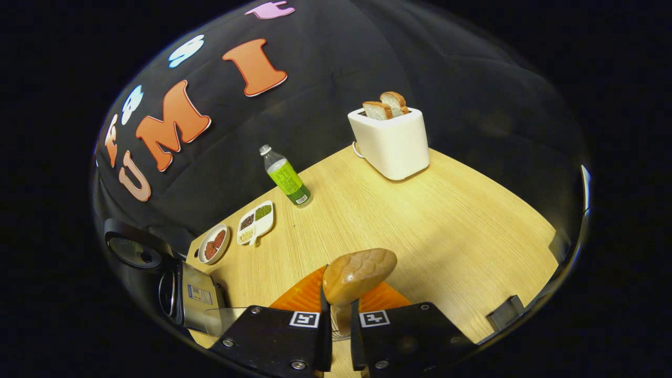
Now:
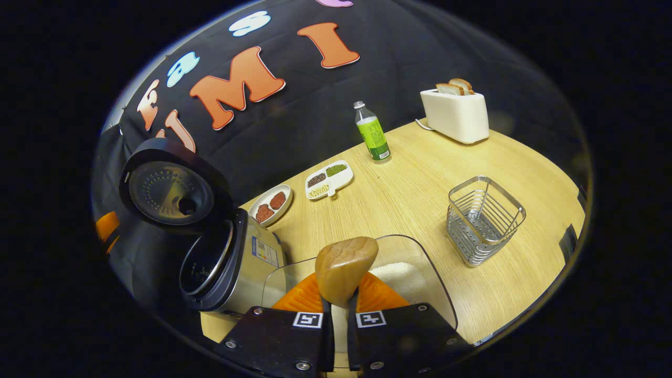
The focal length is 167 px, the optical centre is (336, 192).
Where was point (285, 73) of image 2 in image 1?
[210, 108]
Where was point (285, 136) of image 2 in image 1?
[219, 174]
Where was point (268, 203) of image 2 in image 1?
[213, 241]
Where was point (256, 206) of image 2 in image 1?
[205, 242]
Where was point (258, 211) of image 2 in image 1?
[206, 248]
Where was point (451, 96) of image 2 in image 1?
[373, 123]
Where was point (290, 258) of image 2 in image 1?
[227, 295]
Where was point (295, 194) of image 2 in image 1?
[232, 234]
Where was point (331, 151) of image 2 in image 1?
[263, 188]
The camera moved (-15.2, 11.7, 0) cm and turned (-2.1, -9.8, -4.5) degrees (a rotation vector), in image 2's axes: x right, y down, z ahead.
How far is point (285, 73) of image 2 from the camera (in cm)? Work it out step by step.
In image 1: (210, 108)
Lens distortion: too large to triangulate
Estimated depth ≈ 44.1 cm
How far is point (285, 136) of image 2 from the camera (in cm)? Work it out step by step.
In image 1: (219, 174)
Lens distortion: too large to triangulate
Estimated depth ≈ 61.2 cm
